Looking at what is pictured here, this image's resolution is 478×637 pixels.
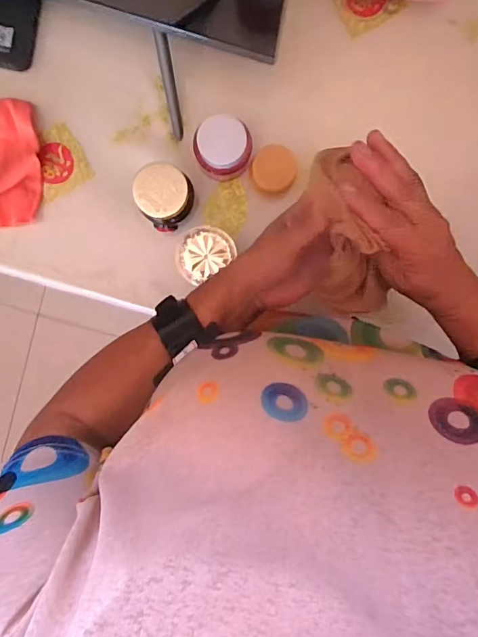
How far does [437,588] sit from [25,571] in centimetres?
19.6

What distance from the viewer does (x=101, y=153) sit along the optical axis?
0.535 m

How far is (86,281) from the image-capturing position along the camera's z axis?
20.77 inches

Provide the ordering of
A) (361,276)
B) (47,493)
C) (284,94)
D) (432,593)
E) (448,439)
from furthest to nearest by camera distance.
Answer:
(284,94)
(361,276)
(47,493)
(448,439)
(432,593)

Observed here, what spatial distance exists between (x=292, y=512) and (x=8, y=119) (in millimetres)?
530

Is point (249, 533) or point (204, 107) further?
point (204, 107)

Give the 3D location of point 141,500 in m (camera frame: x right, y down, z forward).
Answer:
(-0.050, 0.094, 0.229)

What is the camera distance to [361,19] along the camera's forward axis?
52.2cm

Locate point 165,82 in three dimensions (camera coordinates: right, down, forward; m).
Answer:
(-0.084, -0.268, 0.504)

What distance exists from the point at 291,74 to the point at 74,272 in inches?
14.01

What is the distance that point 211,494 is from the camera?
0.740 feet

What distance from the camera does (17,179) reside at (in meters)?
0.527

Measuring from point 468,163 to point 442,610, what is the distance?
2.380 ft

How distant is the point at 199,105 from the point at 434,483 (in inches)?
18.99

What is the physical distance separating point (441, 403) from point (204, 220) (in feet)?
1.201

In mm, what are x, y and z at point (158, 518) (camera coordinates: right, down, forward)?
(-39, 96, 213)

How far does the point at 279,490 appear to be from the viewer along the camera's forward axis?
0.226 metres

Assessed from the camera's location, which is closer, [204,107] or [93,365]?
[93,365]

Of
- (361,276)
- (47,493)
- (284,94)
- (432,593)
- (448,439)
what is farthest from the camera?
(284,94)

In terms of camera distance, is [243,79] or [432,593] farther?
[243,79]

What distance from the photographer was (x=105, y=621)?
0.172m

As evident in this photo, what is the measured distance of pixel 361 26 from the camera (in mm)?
522

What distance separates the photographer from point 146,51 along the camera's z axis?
20.56 inches
